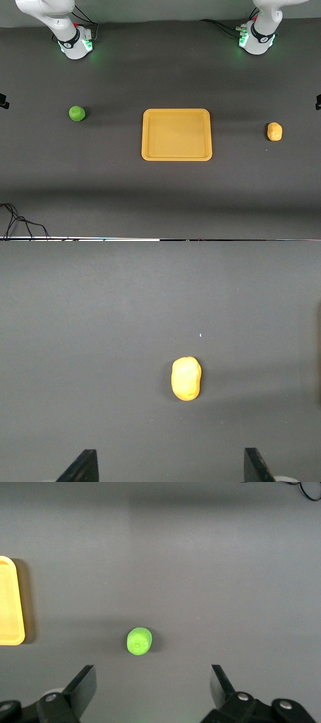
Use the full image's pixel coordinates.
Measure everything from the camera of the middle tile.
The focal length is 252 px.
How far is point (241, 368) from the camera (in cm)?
55.1
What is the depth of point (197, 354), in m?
0.55
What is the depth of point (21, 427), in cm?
57.9
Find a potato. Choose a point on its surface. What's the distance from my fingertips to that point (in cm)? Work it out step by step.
Where the fingertips would meet: at (171, 465), depth ≈ 16.4 cm
Potato: at (185, 379), depth ≈ 50.1 cm
Ahead = object depth − fingertip depth = 50.1 − 16.4 = 33.7 cm
Right of the fingertips ≈ 0.7 cm
Down from the fingertips ≈ -4.4 cm
Total distance = √(ahead² + right² + down²) = √(33.7² + 0.7² + (-4.4)²) = 34.0 cm
